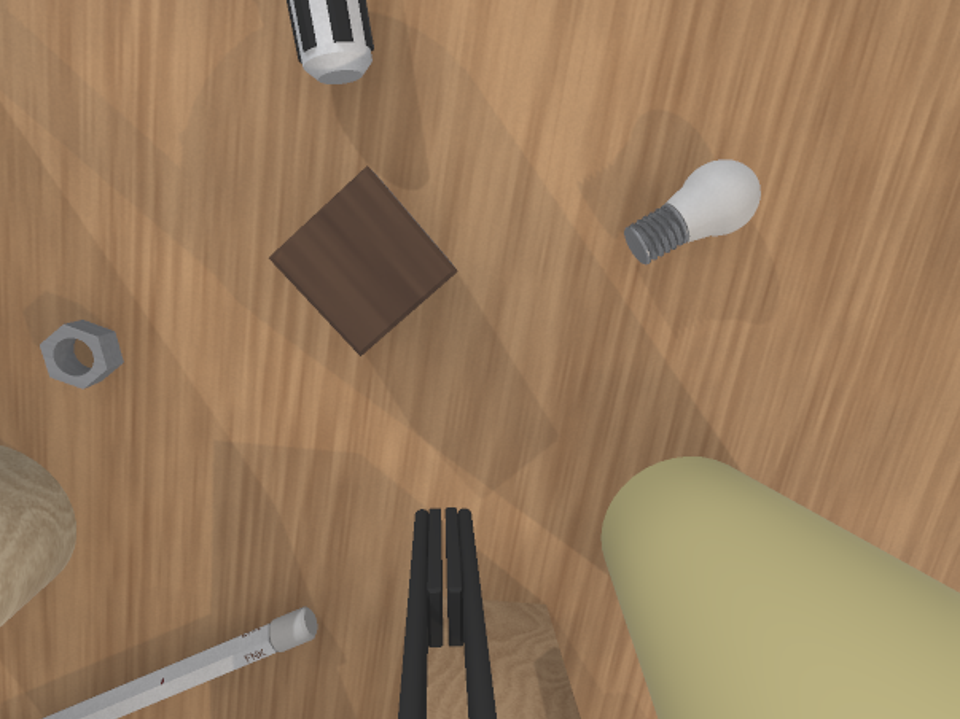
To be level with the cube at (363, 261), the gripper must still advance 0.9 inches.
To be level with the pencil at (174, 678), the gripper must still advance 1.7 inches.
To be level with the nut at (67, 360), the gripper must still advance 1.9 inches.
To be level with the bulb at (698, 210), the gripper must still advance 1.4 inches.
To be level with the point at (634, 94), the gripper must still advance 2.1 inches.
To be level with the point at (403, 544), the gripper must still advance 2.1 inches.
